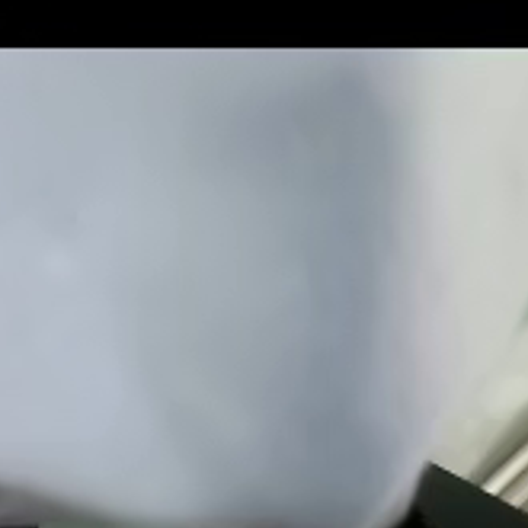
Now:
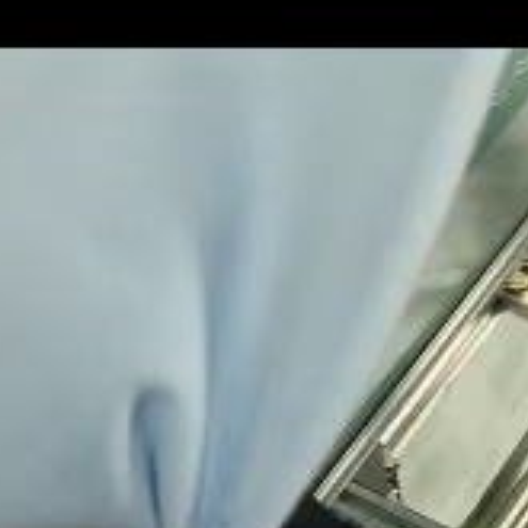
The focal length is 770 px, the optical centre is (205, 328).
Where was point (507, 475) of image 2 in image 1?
out of view
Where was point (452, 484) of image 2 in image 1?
out of view
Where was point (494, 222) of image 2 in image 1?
out of view
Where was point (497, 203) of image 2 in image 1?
out of view
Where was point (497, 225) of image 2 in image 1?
out of view
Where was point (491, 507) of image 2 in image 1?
out of view
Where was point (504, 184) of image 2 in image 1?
out of view
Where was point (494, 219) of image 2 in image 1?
out of view
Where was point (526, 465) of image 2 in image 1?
out of view
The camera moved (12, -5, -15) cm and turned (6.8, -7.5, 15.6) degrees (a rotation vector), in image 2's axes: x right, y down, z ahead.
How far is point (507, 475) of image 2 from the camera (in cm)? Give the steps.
Same point in image 1: out of view, so can't triangulate
Estimated depth ≈ 52.1 cm
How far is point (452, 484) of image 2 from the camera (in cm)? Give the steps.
Same point in image 1: out of view, so can't triangulate
Estimated depth ≈ 49.3 cm
